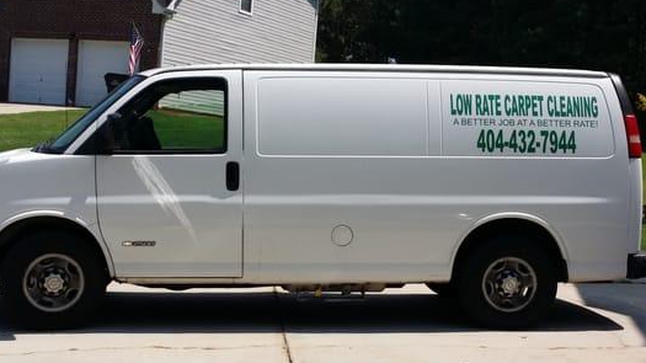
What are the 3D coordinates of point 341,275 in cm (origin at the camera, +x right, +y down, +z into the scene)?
(15, 74, 686)

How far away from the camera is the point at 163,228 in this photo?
21.9ft

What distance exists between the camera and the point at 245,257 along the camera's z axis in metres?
6.75

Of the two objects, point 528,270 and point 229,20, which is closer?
point 528,270

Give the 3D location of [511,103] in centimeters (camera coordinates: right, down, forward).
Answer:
(150, -62, 698)

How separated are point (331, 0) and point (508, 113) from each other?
41.8m

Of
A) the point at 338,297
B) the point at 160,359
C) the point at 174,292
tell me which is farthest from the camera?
the point at 174,292

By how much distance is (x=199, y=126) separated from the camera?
6883 mm

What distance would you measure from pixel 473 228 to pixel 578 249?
0.89m

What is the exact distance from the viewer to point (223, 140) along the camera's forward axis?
266 inches

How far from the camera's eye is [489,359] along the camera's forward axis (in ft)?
20.3

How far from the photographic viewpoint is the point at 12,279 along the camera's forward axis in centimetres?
664

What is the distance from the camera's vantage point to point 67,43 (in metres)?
29.5

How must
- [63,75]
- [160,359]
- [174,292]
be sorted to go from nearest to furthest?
[160,359] → [174,292] → [63,75]

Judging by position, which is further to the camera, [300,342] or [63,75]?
[63,75]

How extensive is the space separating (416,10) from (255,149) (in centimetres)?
3535

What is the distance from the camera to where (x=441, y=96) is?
22.8 ft

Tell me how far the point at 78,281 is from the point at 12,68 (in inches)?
1018

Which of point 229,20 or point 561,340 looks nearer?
point 561,340

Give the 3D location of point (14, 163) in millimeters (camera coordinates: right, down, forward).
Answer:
(-2341, -140, 6631)

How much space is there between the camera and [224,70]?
6914mm

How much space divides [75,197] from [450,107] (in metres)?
2.99

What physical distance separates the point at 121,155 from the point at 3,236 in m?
1.07
